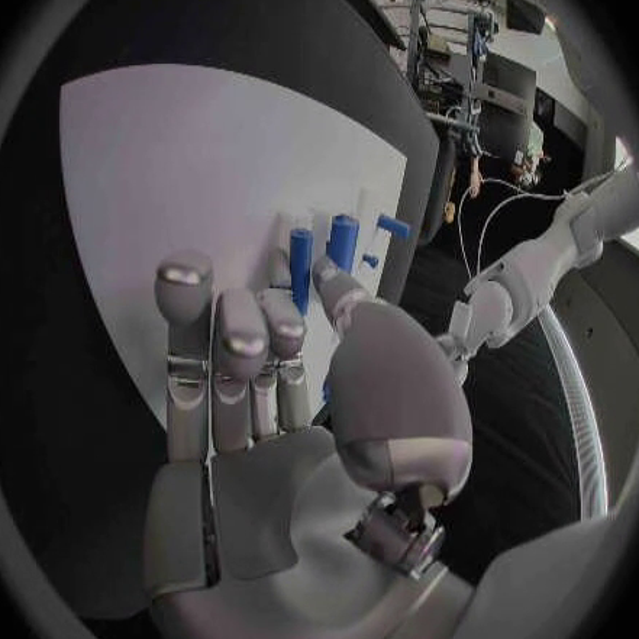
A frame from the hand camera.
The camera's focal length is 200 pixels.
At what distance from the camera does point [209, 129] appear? about 62 mm
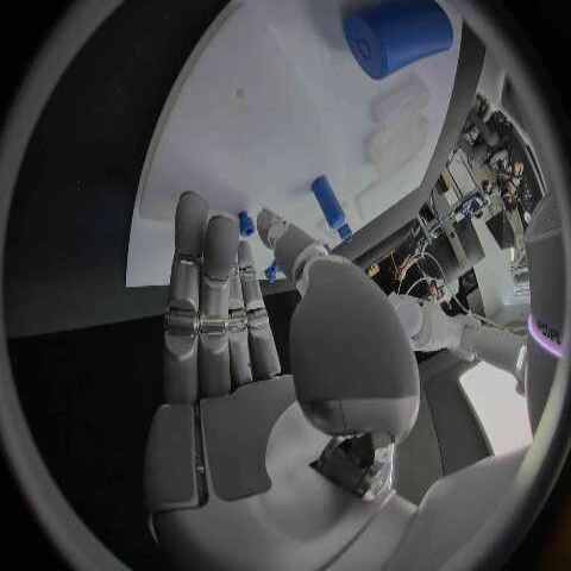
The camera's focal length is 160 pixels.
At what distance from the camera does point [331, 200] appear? about 127 mm
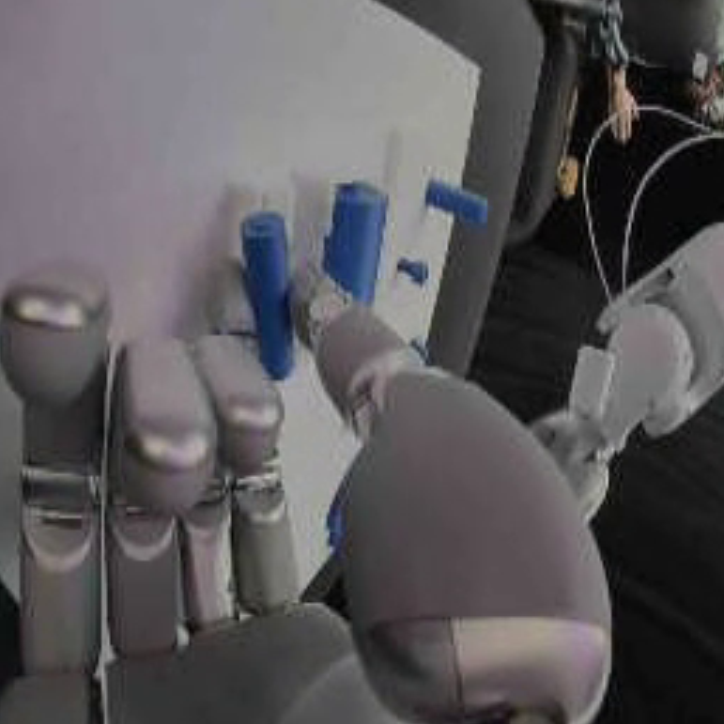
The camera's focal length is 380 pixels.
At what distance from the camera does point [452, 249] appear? about 386 mm
